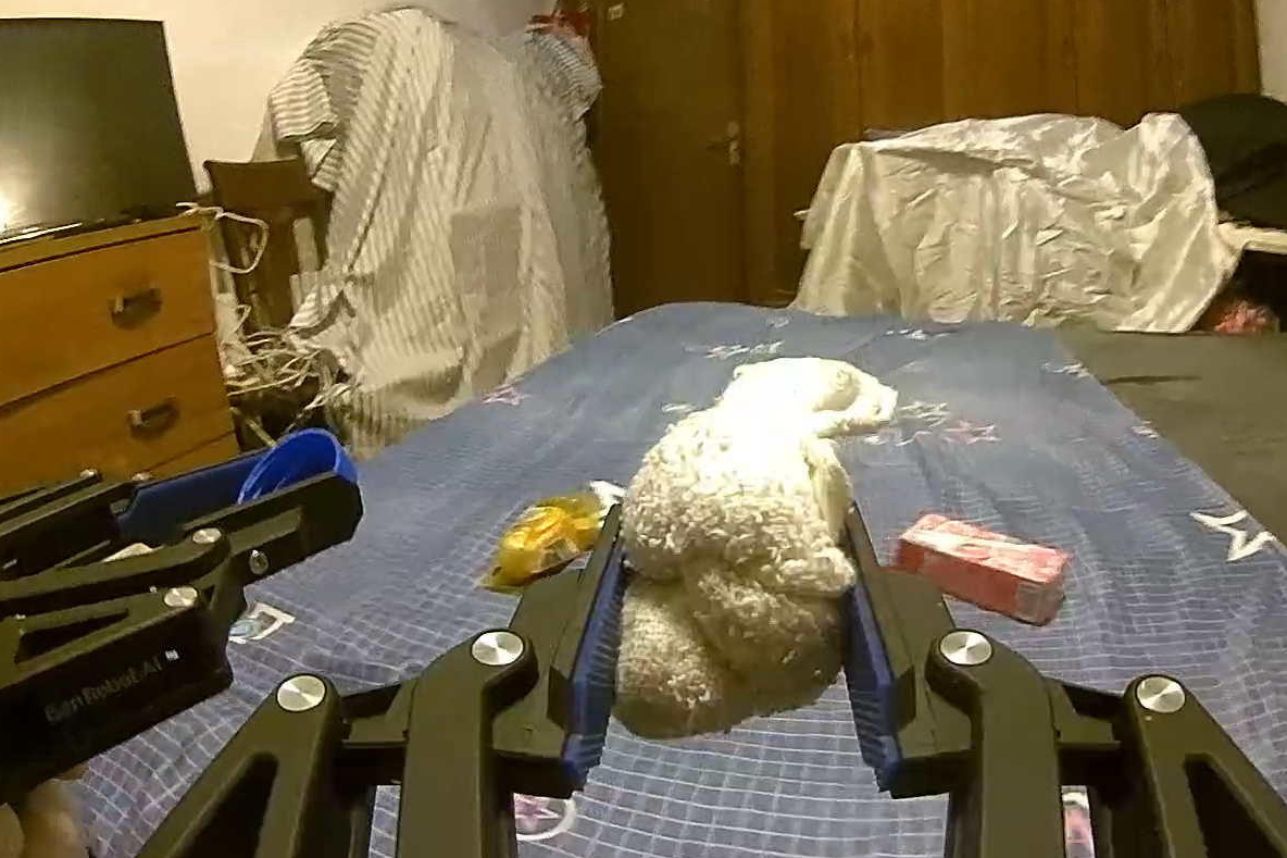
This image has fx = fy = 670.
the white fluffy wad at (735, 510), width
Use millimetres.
roughly 37 millimetres

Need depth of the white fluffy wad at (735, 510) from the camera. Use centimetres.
roughly 9.7 centimetres

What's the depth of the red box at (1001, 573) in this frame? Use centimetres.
roughly 42.8 centimetres

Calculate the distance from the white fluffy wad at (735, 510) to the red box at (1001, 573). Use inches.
roughly 15.9 inches

